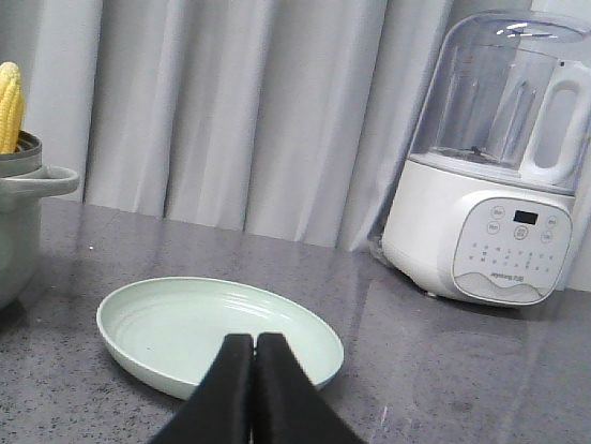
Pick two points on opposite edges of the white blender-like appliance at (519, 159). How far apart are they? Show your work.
Real size ~ 22.5 cm
Edges: (413, 138), (578, 171)
Size in the image = sqrt((578 - 413)**2 + (171 - 138)**2) = 168 px
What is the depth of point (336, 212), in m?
0.85
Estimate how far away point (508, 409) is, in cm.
45.2
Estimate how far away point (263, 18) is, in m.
0.75
